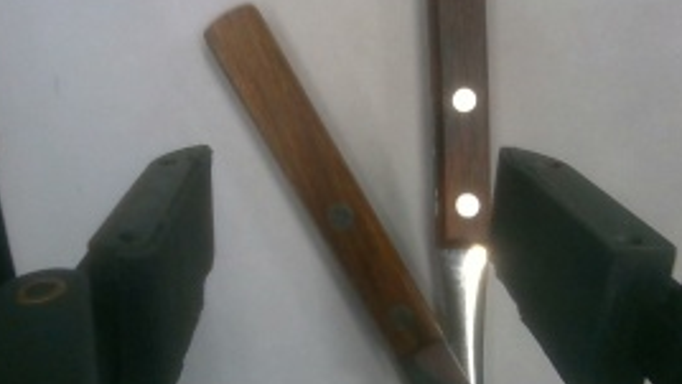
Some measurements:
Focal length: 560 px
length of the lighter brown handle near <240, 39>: 97 mm
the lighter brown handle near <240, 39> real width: 14 mm
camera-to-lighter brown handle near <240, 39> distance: 144 mm
